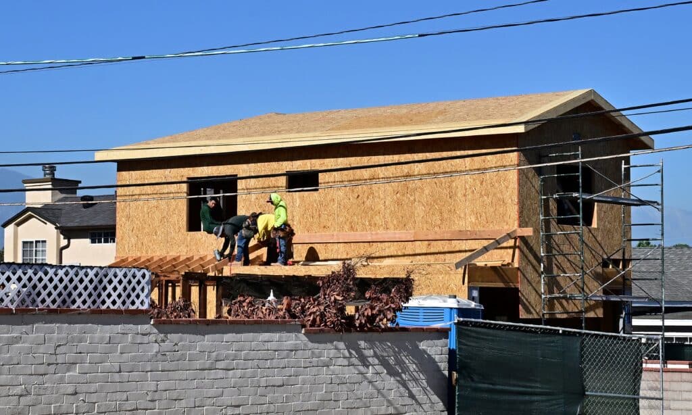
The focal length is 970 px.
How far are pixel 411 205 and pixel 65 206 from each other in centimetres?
3385

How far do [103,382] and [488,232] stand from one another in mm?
12798

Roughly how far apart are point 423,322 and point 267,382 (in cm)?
567

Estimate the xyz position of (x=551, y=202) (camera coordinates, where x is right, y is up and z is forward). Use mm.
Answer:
(5083, 126, 24047)

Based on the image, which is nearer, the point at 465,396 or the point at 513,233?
the point at 465,396

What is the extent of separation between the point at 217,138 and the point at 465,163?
7.58m

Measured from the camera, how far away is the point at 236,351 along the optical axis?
42.3ft

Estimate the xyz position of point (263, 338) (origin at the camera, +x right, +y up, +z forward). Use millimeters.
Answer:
(-1117, -1778, 13195)

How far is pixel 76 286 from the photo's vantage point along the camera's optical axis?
11.8 metres

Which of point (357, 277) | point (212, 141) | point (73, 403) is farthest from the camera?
point (212, 141)

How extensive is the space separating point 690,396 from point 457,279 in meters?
5.22

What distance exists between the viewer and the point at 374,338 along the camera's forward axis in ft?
47.1

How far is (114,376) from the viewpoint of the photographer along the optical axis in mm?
11711

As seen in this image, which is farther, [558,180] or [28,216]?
[28,216]

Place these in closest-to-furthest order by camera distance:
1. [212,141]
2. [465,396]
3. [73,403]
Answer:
[73,403]
[465,396]
[212,141]

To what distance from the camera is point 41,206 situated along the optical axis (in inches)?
2077

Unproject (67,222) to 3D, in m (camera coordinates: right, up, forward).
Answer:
(-14.55, -0.79, 50.66)

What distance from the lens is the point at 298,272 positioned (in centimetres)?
2331

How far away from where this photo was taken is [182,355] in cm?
1235

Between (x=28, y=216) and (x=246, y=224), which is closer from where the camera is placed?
(x=246, y=224)

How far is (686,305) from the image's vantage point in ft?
115

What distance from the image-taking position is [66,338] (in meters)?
11.3

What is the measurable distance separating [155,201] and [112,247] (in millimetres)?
22489
